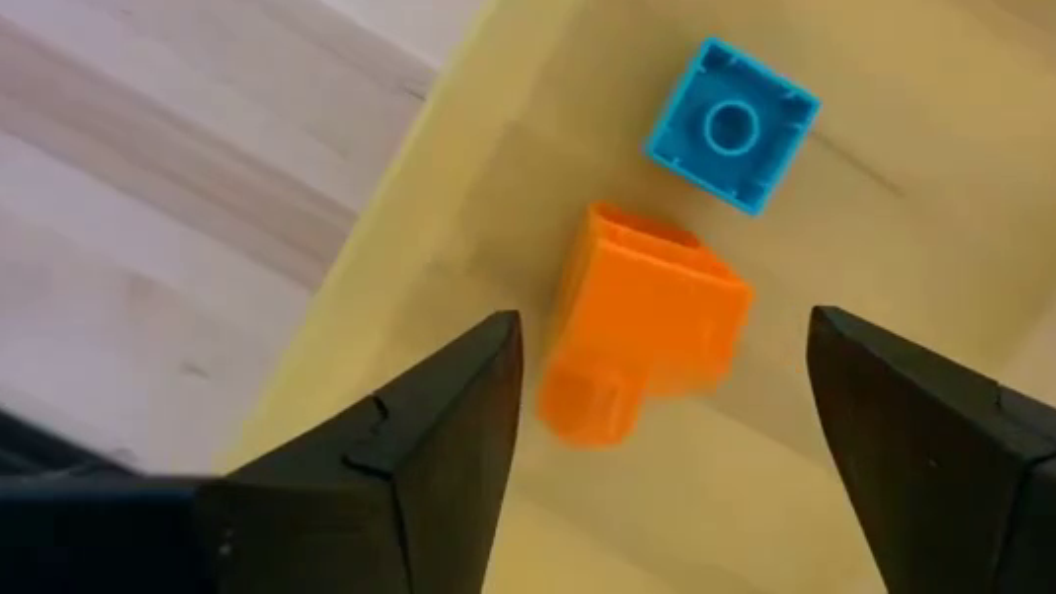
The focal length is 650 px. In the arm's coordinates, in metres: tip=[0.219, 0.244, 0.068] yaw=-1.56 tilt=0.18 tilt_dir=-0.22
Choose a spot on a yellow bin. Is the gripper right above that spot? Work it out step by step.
Yellow bin: pixel (978, 281)
Going straight down, the gripper lands at: (672, 323)
Error right in the image ≈ 0.102 m
Error up in the image ≈ -0.012 m, after correcting for the viewing angle (in raw pixels, the point is above the landing spot)
Image right, in the arm's axes = (cos(yaw), sin(yaw)) = (cos(-1.56), sin(-1.56)) = (0.011, -1.000)
Image up, in the arm's axes = (-sin(yaw), cos(yaw)) = (1.000, 0.011)
Move = error right · image right + error up · image up = 0.102 · (0.011, -1.000) + (-0.012) · (1.000, 0.011) = (-0.011, -0.102) m
Target = tip + move = (0.219, 0.244) + (-0.011, -0.102) = (0.208, 0.142) m
Length of the move = √((-0.011)² + (-0.102)²) = 0.103 m
Lined up (within 0.02 m)? 0.103 ≥ 0.02, so no
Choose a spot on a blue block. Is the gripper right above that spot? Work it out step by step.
Blue block: pixel (731, 127)
Going straight down, the gripper lands at: (672, 323)
Error right in the image ≈ 0.018 m
Error up in the image ≈ 0.035 m
Image right, in the arm's axes = (cos(yaw), sin(yaw)) = (cos(-1.56), sin(-1.56)) = (0.011, -1.000)
Image up, in the arm's axes = (-sin(yaw), cos(yaw)) = (1.000, 0.011)
Move = error right · image right + error up · image up = 0.018 · (0.011, -1.000) + 0.035 · (1.000, 0.011) = (0.035, -0.018) m
Target = tip + move = (0.219, 0.244) + (0.035, -0.018) = (0.254, 0.226) m
Length of the move = √(0.035² + (-0.018)²) = 0.039 m
Lined up (within 0.02 m)? 0.039 ≥ 0.02, so no
